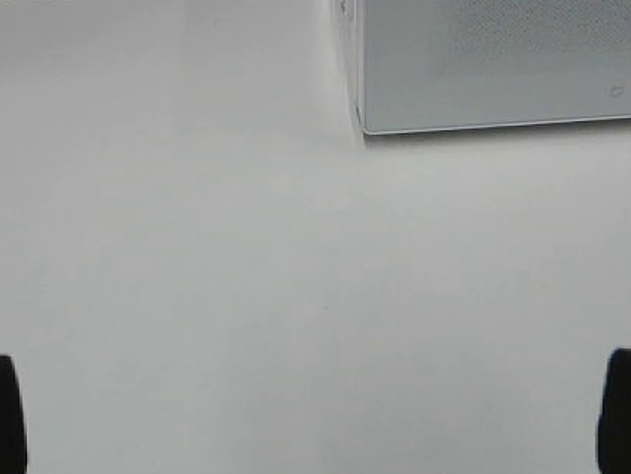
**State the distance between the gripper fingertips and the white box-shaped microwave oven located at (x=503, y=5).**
0.362 meters

